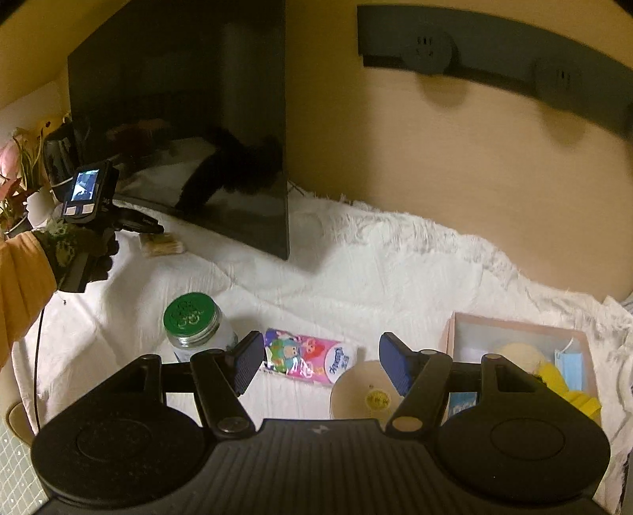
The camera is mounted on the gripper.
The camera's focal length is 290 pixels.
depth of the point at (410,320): 0.374 m
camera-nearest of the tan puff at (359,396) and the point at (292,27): the tan puff at (359,396)
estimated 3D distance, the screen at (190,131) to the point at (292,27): 0.200 m
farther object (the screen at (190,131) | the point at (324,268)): the point at (324,268)
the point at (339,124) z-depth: 0.371 m
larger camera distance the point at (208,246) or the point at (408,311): the point at (208,246)
